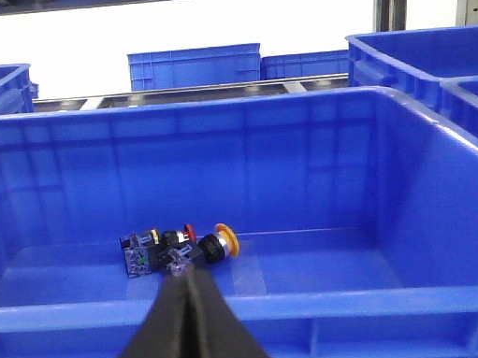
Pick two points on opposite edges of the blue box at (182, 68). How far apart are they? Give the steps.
True size ≈ 42.6 cm
Endpoints: (130, 73), (259, 61)
Size in the image = √((259 - 130)² + (73 - 61)²) = 130 px
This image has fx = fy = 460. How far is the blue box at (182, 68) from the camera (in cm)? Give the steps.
Distance = focal length × true size / size in the image = 460 × 42.6 / 130 = 150.7 cm
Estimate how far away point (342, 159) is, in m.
0.493
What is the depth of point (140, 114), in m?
0.476
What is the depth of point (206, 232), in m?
0.533
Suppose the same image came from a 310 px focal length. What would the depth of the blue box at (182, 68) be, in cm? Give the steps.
Distance = focal length × true size / size in the image = 310 × 42.6 / 130 = 101.6 cm
